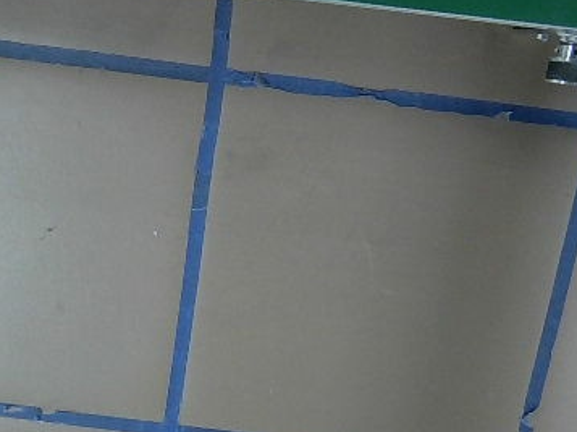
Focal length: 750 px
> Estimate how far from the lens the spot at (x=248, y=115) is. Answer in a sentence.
The distance from the camera to the spot at (x=248, y=115) is 457 mm.
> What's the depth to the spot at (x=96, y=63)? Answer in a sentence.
Judging by eye, the spot at (x=96, y=63) is 442 mm from the camera.
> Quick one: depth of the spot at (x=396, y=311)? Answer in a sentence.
The depth of the spot at (x=396, y=311) is 493 mm.
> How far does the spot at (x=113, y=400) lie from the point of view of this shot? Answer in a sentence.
The spot at (x=113, y=400) lies at roughly 491 mm from the camera.
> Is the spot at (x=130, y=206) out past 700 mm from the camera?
no
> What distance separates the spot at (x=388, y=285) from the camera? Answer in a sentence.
The camera's distance to the spot at (x=388, y=285) comes out to 489 mm.
